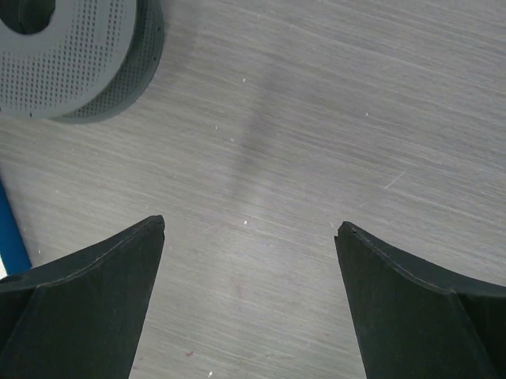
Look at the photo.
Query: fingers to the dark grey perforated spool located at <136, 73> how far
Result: Around 24.8 cm
